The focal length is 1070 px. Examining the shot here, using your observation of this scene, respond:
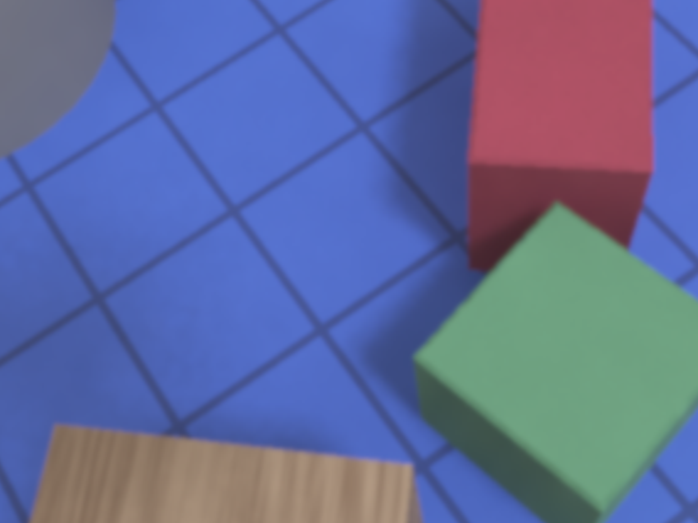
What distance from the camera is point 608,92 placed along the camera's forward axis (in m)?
0.162

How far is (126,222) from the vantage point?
208mm

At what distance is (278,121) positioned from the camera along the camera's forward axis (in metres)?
0.214

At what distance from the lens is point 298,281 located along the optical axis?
0.654ft

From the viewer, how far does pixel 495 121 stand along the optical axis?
0.532ft

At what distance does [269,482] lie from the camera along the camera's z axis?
13.6 centimetres

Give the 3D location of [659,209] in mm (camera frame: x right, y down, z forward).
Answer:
(57, -10, 198)

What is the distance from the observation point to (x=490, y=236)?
182 mm

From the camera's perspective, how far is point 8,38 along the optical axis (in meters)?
0.194

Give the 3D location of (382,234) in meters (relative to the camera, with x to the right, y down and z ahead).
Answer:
(0.006, -0.005, 0.202)
